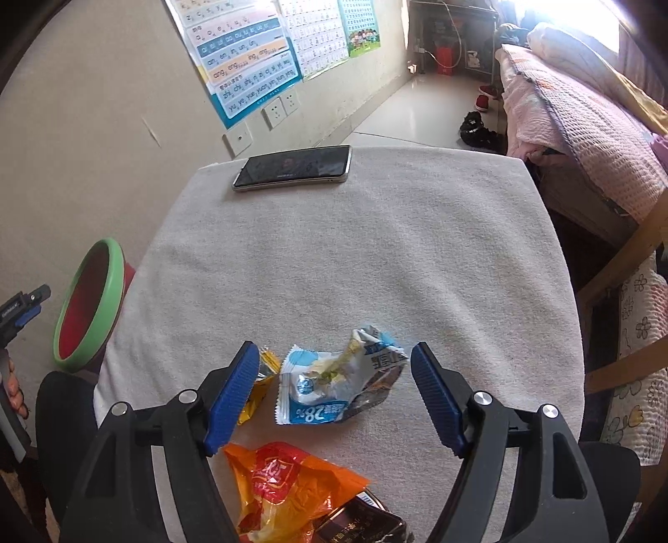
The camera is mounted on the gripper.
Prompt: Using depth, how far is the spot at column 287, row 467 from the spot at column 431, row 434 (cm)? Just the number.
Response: 10.3

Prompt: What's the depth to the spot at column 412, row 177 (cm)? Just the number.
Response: 27.6

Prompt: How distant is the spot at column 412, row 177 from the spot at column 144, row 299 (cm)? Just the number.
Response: 37.2

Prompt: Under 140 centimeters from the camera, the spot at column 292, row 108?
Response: yep

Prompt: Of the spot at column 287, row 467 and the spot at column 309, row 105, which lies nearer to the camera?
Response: spot at column 287, row 467

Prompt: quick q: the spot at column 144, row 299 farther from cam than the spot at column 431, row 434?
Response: yep

